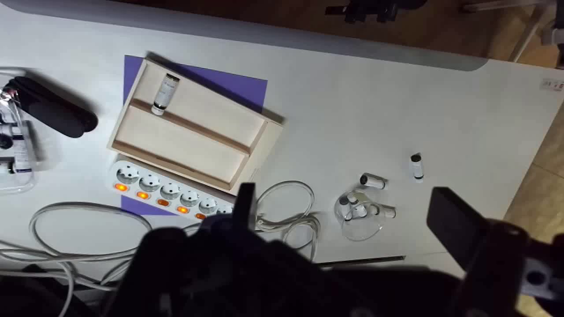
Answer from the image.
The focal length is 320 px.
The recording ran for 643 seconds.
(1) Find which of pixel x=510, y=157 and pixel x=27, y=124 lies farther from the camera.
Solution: pixel x=510, y=157
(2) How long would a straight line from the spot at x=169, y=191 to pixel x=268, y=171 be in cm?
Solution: 21.3
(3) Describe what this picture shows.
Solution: A pale tabletop seen from above holds a light wooden tray on a purple sheet, a multi-socket power strip, cables and several small vials, with dark gripper parts at the bottom.
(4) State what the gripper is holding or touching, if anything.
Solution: Nothing visible
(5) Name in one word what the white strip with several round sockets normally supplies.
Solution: Electricity
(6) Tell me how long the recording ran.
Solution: The recording ran for 643 seconds.
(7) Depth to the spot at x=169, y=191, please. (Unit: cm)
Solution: 66.0
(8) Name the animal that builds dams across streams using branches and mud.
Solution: The beaver
